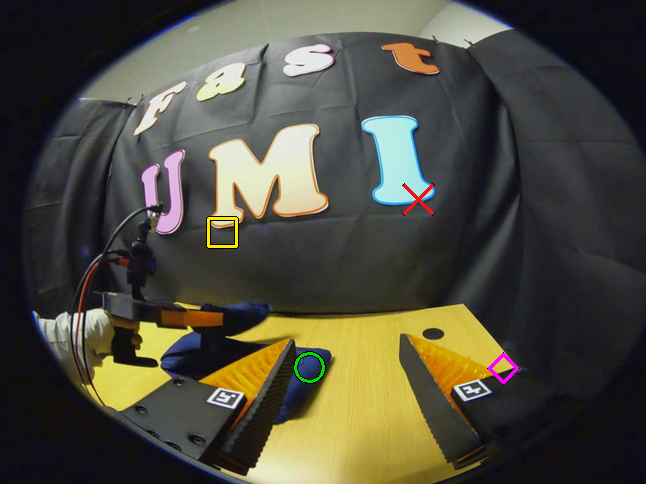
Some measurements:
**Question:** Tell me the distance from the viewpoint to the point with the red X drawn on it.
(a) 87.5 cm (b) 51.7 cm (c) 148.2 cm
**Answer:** (b)

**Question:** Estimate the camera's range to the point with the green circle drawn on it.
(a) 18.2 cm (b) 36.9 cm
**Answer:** (b)

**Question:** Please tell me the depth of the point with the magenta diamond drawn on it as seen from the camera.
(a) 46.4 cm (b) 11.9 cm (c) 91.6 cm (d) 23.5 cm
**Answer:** (d)

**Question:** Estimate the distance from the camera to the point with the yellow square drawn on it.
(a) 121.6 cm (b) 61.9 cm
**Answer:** (b)

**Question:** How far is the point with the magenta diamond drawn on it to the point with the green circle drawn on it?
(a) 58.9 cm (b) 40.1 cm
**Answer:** (b)

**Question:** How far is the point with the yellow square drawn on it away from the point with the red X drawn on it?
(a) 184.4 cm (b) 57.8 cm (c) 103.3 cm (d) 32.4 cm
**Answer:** (b)

